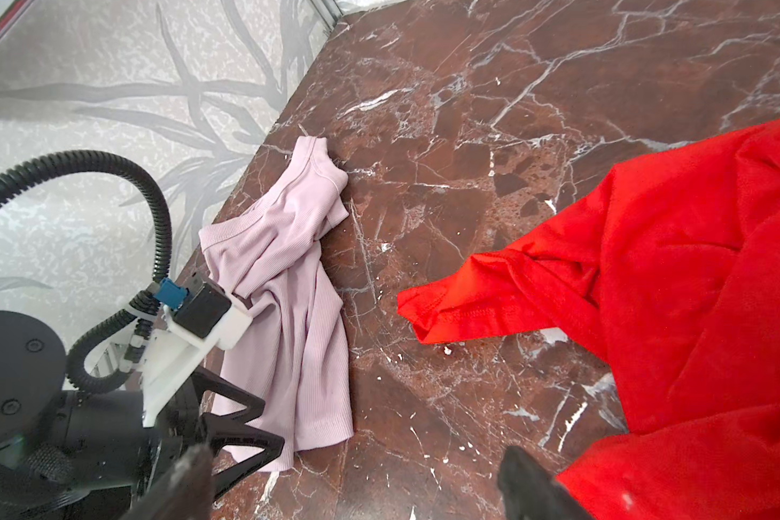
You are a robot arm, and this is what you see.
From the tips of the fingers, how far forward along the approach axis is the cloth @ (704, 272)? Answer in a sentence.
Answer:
The along-axis distance from the fingertips to the cloth @ (704, 272) works out to 11.3 cm.
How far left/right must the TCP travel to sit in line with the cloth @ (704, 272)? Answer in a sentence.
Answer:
Lining my fingers up with the cloth @ (704, 272) takes a sideways move of 20.0 cm right.
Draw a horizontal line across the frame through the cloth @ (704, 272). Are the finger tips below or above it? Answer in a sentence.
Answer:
In the frame, the finger tips are below the cloth @ (704, 272).
